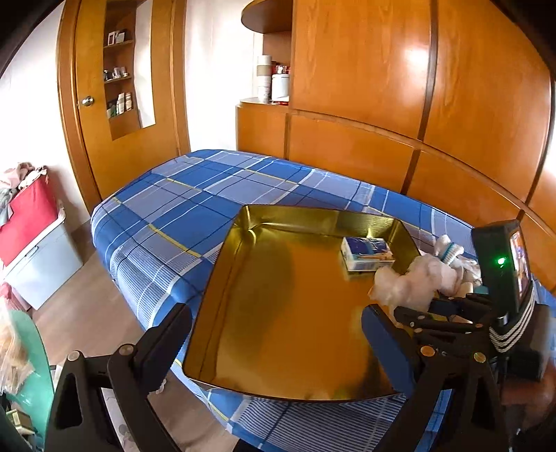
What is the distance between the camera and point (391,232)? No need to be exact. 33 cm
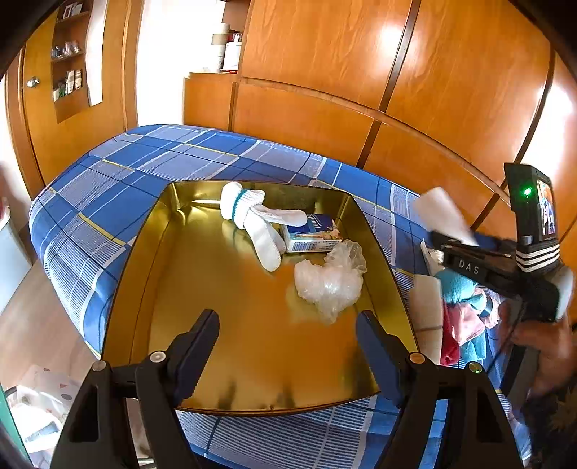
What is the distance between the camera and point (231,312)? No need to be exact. 21 cm
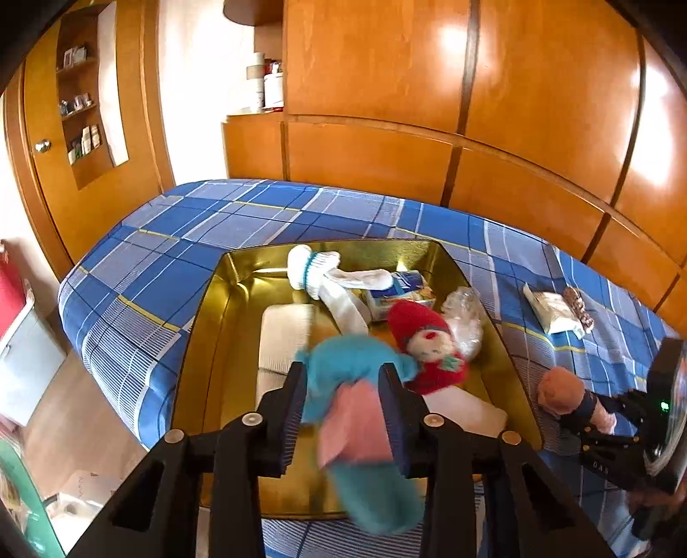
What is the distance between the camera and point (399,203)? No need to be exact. 48 cm
